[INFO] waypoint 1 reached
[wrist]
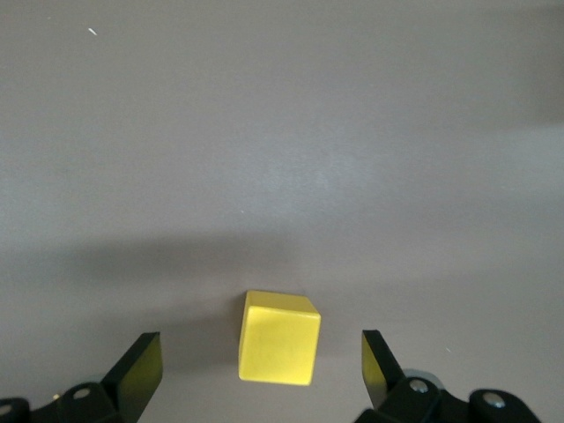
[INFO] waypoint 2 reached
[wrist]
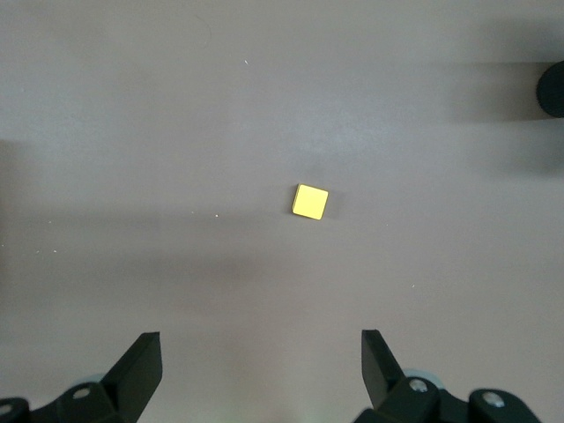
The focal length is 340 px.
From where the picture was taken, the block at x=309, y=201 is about 59.1 cm away.
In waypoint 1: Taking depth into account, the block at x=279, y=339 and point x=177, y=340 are 8.8 cm apart.
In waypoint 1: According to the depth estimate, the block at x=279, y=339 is 22.1 cm from the camera.
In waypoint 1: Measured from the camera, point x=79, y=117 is 24.8 cm away.
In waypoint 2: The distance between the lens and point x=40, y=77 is 58.8 cm.
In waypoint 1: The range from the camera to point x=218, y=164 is 25.9 cm.
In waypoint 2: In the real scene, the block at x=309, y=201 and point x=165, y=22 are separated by 39.1 cm, point to point.
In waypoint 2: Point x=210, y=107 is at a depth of 59.3 cm.
